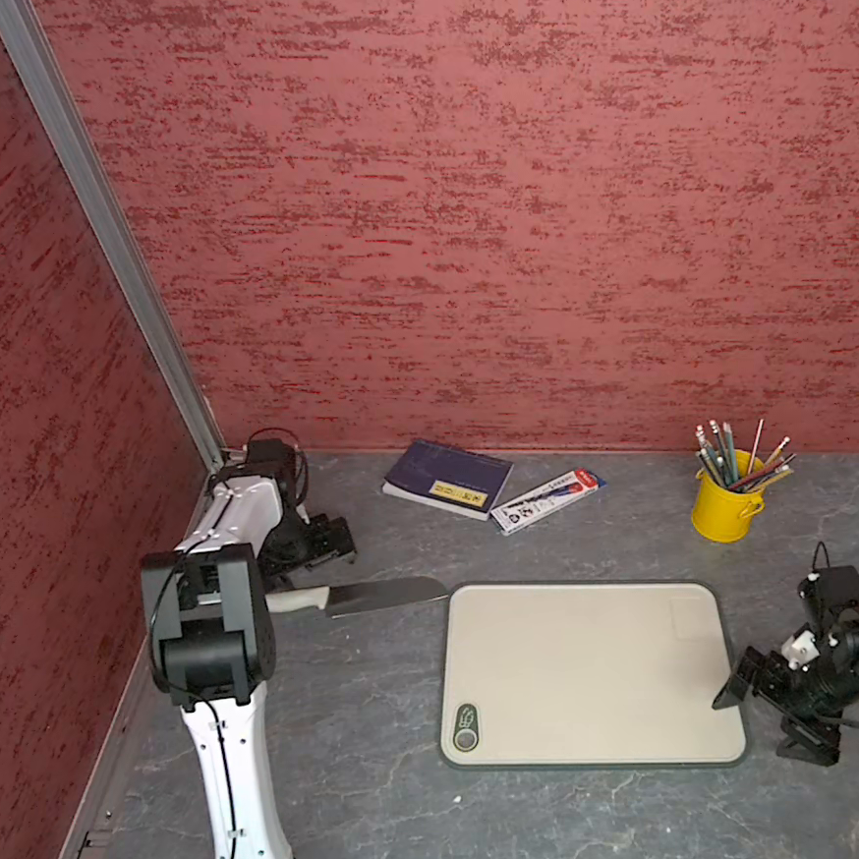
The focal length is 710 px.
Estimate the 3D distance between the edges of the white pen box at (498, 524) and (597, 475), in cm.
18.9
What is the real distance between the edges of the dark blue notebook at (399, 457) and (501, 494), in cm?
18.9
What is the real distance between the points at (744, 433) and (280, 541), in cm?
67.6
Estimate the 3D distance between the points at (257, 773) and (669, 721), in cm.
51.4
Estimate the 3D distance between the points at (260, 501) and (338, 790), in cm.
37.2
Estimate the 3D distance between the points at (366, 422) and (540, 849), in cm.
73.6
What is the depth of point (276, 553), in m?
0.922
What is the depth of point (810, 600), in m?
0.750
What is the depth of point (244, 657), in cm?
61.8
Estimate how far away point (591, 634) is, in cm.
101.0
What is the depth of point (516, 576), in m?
1.077
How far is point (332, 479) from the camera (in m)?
1.198
